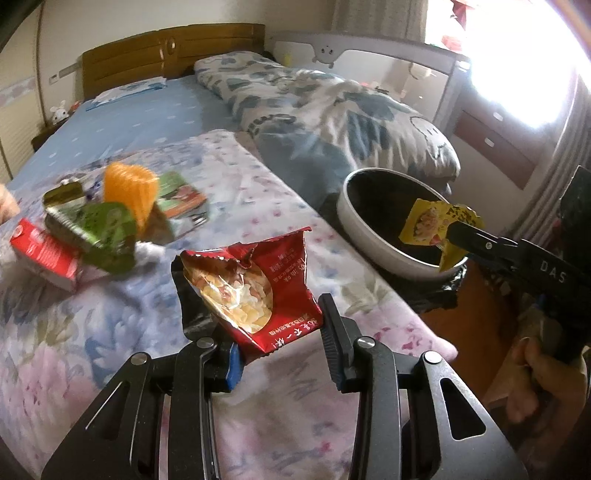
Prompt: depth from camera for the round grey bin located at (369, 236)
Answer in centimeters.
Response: 22.7 cm, roughly.

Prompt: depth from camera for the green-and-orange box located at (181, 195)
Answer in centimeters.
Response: 22.0 cm, roughly.

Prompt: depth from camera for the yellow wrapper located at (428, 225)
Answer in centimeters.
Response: 16.2 cm, roughly.

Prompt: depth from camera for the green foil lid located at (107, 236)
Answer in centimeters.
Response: 15.3 cm, roughly.

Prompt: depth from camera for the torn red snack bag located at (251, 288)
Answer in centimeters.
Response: 10.4 cm, roughly.

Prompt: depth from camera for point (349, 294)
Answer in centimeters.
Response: 19.2 cm, roughly.

